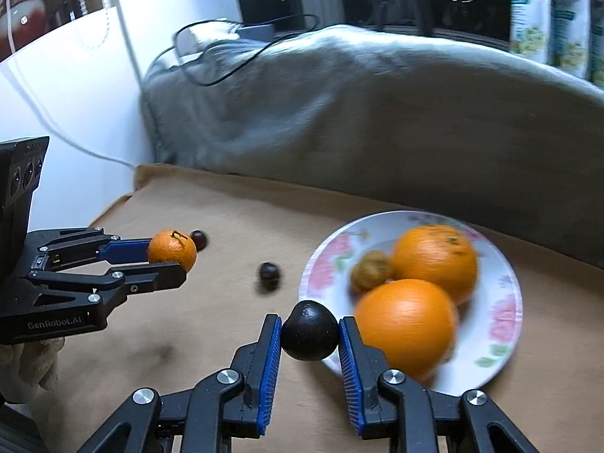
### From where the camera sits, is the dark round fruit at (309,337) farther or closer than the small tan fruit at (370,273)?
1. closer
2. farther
1. closer

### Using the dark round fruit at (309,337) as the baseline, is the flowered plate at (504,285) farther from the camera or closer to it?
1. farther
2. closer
1. farther

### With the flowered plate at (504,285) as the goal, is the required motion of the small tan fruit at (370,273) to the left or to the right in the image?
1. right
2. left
1. right

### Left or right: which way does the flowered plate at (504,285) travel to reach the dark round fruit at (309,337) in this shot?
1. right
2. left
2. left

